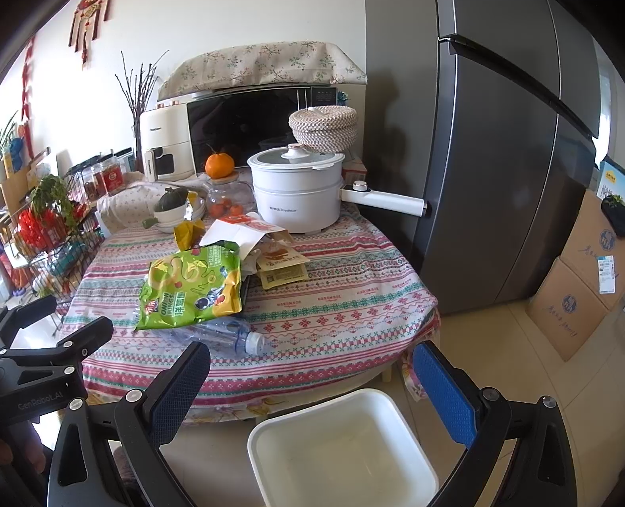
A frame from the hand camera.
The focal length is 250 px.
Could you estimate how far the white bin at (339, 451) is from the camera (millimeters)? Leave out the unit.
358
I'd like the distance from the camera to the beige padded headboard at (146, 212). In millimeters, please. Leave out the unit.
can't see any beige padded headboard
